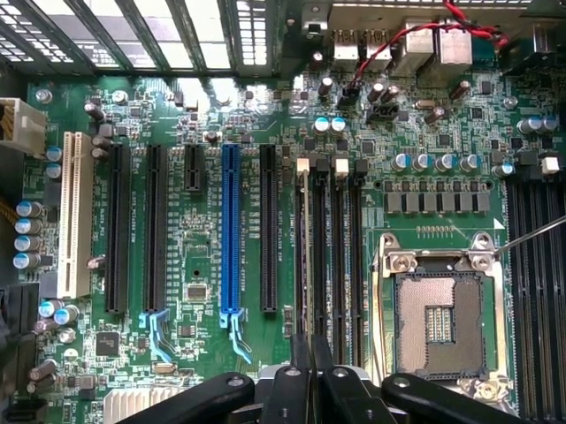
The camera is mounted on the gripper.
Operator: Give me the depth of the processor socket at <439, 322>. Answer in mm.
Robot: ~194 mm
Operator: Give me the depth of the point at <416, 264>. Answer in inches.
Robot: ~7.7 in
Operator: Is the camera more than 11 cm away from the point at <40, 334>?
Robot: yes
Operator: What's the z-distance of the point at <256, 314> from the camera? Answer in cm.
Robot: ~19.2 cm
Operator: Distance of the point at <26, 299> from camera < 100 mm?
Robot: no
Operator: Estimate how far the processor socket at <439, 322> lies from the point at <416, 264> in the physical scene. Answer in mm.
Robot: ~35 mm
